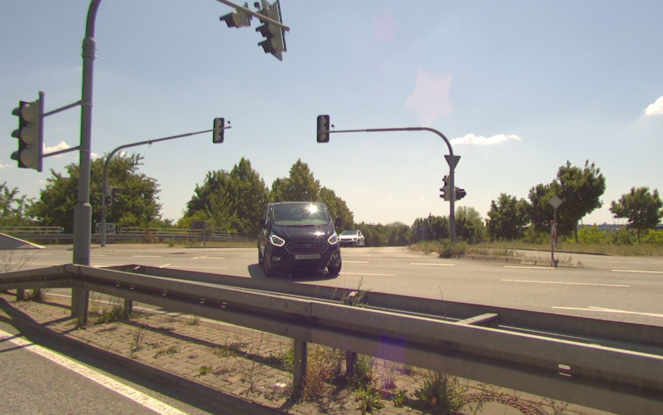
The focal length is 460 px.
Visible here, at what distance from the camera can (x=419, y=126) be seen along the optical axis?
822 inches

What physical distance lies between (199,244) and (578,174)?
34172mm

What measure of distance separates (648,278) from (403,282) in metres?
5.95

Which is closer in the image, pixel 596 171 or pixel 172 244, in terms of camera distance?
pixel 172 244

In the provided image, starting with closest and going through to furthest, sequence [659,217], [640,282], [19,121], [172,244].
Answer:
[19,121], [640,282], [172,244], [659,217]

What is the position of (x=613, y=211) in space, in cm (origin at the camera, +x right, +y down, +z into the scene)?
(2982, 43, 4742)

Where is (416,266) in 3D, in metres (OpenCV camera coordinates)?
(2.72, 1.82, 14.66)

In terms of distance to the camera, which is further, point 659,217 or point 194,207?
point 659,217

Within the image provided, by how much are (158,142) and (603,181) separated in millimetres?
38204

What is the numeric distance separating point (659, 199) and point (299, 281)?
47.6 metres

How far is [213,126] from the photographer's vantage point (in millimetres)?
25764

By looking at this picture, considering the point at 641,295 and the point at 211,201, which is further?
the point at 211,201

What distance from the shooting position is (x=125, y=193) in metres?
34.6

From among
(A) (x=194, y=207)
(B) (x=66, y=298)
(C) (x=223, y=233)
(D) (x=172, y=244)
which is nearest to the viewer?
(B) (x=66, y=298)

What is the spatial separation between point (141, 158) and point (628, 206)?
152ft

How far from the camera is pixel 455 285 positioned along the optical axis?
33.2ft

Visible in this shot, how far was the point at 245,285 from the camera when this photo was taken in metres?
10.4

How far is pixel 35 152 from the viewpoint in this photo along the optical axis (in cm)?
816

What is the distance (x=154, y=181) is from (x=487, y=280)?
31.8 meters

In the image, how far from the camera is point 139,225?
32.6 metres

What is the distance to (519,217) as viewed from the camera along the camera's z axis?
65.6m

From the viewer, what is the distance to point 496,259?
15534 millimetres

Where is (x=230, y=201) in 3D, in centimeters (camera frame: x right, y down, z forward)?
(-928, -51, 4330)
